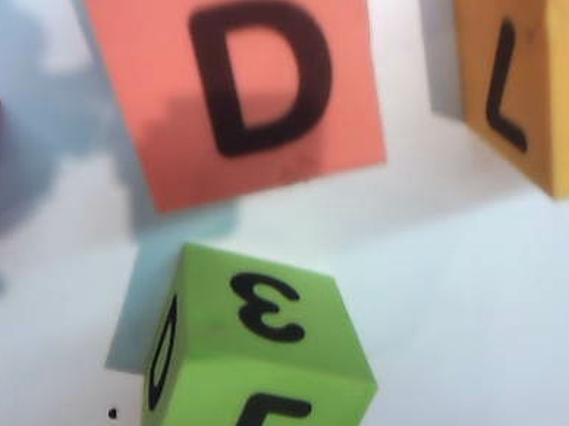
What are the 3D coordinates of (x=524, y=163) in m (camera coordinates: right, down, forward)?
(0.055, -0.012, 0.159)

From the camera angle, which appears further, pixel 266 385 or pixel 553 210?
pixel 553 210

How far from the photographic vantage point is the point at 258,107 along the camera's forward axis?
0.13m

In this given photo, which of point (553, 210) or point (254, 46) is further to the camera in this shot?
point (553, 210)

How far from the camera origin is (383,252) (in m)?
0.21

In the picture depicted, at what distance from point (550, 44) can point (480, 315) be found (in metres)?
0.12

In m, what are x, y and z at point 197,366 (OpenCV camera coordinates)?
(-0.021, 0.036, 0.157)

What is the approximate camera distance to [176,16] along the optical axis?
11.8 cm

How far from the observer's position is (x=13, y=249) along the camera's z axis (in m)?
0.19

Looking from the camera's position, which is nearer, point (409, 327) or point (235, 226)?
point (235, 226)

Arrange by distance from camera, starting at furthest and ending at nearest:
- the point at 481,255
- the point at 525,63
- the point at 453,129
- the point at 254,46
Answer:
the point at 481,255, the point at 453,129, the point at 525,63, the point at 254,46

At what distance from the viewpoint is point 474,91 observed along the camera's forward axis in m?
0.18

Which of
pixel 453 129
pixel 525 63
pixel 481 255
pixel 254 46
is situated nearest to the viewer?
pixel 254 46

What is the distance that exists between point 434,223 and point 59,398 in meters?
0.14

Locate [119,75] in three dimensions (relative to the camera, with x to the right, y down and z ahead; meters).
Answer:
(-0.031, -0.026, 0.121)

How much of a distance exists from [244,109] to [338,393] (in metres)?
0.08

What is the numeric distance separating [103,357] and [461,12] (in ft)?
0.49

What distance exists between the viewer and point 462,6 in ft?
0.56

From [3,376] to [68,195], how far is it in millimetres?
70

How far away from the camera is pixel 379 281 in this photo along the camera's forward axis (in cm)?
21.5

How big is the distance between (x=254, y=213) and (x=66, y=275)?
0.06m

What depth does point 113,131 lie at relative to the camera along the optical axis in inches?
7.01

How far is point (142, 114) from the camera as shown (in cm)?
12.5
